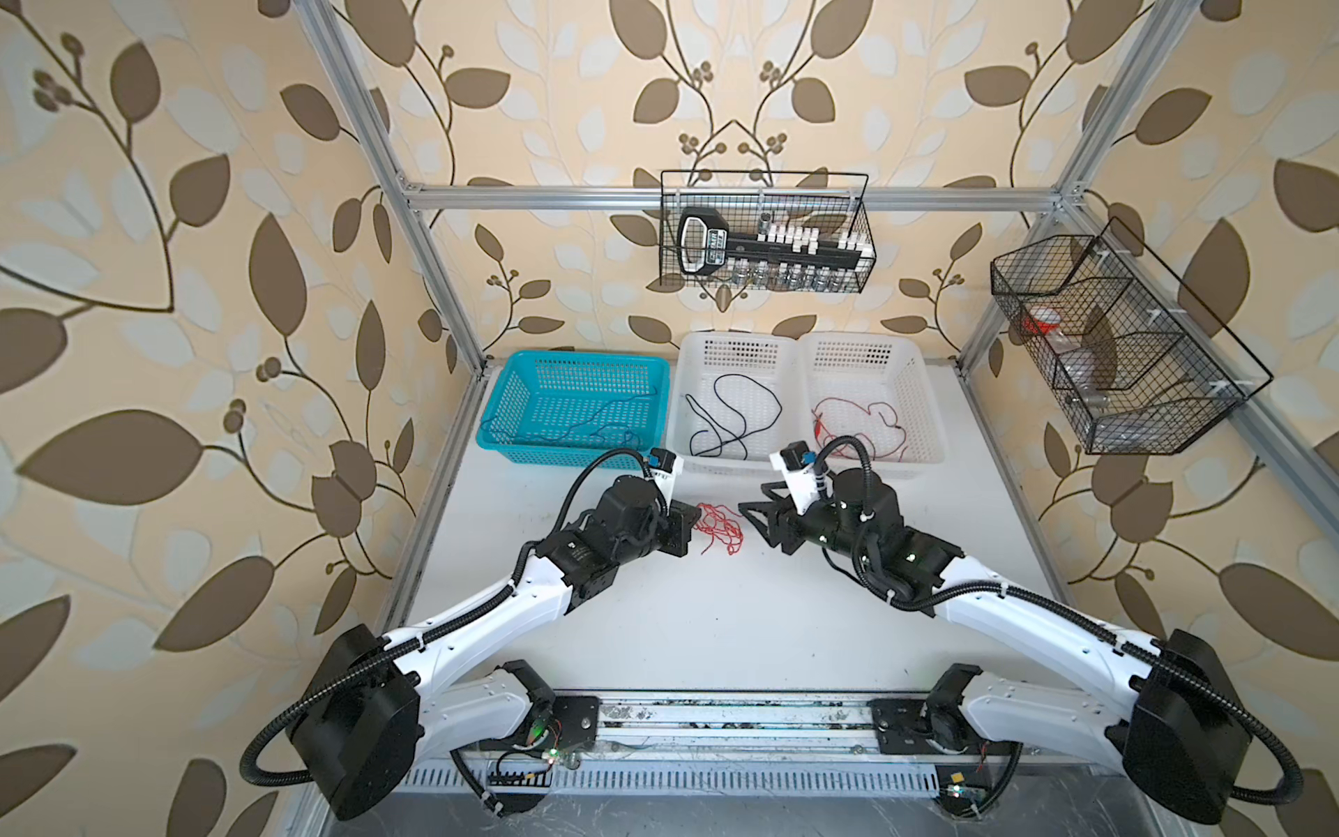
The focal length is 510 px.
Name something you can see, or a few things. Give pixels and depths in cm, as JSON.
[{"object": "blue cable", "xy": [602, 426], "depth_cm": 109.8}, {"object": "teal plastic basket", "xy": [573, 409], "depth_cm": 113.7}, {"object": "red capped container", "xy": [1043, 320], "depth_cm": 81.8}]
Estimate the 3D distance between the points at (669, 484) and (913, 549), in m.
0.322
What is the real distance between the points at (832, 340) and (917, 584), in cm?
67.5
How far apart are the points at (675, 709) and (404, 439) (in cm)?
68.2
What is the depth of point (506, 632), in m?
0.504
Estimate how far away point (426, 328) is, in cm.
105.9
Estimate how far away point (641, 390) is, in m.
1.146
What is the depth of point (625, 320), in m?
1.167
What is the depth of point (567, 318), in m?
1.167
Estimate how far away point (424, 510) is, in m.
1.037
